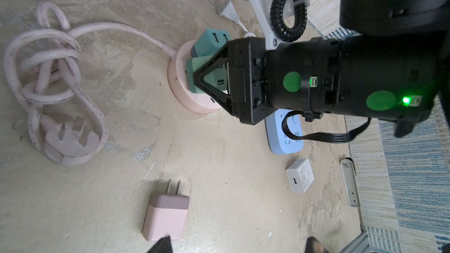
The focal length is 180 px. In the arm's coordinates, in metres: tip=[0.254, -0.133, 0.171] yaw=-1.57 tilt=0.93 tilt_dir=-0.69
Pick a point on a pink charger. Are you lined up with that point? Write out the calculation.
Pink charger: at (168, 206)
Going straight down, the gripper lands at: (152, 194)
Gap right in the picture ≈ 0.015 m
Gap up in the picture ≈ -0.012 m
Picture right, in the arm's axes = (cos(yaw), sin(yaw)) = (cos(-1.57), sin(-1.57)) = (0.001, -1.000)
Picture up, in the arm's axes = (-sin(yaw), cos(yaw)) = (1.000, 0.001)
Move = gap right × picture right + gap up × picture up = 0.015 × (0.001, -1.000) + (-0.012) × (1.000, 0.001) = (-0.012, -0.015) m
Goal = tip + move = (0.254, -0.133) + (-0.012, -0.015) = (0.242, -0.148) m
Length of the move = √((-0.012)² + (-0.015)²) = 0.019 m
Lined up (within 0.02 m)? 0.019 < 0.02, so yes
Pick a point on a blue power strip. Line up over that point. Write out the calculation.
Blue power strip: at (283, 146)
Going straight down, the gripper lands at: (152, 194)
Gap right in the picture ≈ 0.239 m
Gap up in the picture ≈ 0.065 m
Picture right, in the arm's axes = (cos(yaw), sin(yaw)) = (cos(-1.57), sin(-1.57)) = (0.001, -1.000)
Picture up, in the arm's axes = (-sin(yaw), cos(yaw)) = (1.000, 0.001)
Move = gap right × picture right + gap up × picture up = 0.239 × (0.001, -1.000) + 0.065 × (1.000, 0.001) = (0.065, -0.239) m
Goal = tip + move = (0.254, -0.133) + (0.065, -0.239) = (0.319, -0.372) m
Length of the move = √(0.065² + (-0.239)²) = 0.248 m
Lined up already (within 0.02 m)? 0.248 ≥ 0.02, so no
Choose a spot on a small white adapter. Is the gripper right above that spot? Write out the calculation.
Small white adapter: at (299, 172)
Going straight down, the gripper lands at: (152, 194)
Gap right in the picture ≈ 0.290 m
Gap up in the picture ≈ 0.015 m
Picture right, in the arm's axes = (cos(yaw), sin(yaw)) = (cos(-1.57), sin(-1.57)) = (0.001, -1.000)
Picture up, in the arm's axes = (-sin(yaw), cos(yaw)) = (1.000, 0.001)
Move = gap right × picture right + gap up × picture up = 0.290 × (0.001, -1.000) + 0.015 × (1.000, 0.001) = (0.015, -0.290) m
Goal = tip + move = (0.254, -0.133) + (0.015, -0.290) = (0.269, -0.423) m
Length of the move = √(0.015² + (-0.290)²) = 0.290 m
Lined up (within 0.02 m)? 0.290 ≥ 0.02, so no
